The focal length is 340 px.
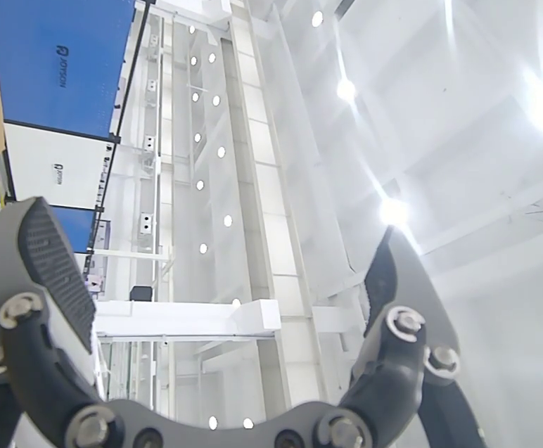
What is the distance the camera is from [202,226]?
729.4cm

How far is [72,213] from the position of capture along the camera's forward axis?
3861 mm

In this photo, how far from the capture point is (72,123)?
269.0cm

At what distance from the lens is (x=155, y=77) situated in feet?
25.835

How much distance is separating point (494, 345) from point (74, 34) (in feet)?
16.802

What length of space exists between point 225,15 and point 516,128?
227.01 inches

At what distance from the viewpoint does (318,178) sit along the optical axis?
5665 mm

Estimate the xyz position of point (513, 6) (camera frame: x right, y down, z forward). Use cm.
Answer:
(259.7, -232.1, 368.3)

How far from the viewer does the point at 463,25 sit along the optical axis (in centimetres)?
411.9

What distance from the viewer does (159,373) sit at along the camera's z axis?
6.533 meters

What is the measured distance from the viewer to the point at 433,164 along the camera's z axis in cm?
457.9

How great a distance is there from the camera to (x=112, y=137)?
292.8 cm

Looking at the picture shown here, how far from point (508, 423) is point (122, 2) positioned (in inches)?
212.62

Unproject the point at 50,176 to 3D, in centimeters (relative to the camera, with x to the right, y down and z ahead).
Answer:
(-235.9, -50.5, 326.5)

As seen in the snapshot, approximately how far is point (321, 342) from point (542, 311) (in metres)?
2.743

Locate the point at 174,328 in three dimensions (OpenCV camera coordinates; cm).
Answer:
(-168.1, 183.8, 579.8)

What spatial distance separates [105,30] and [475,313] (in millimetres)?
4794

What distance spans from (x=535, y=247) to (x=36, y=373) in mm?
4711
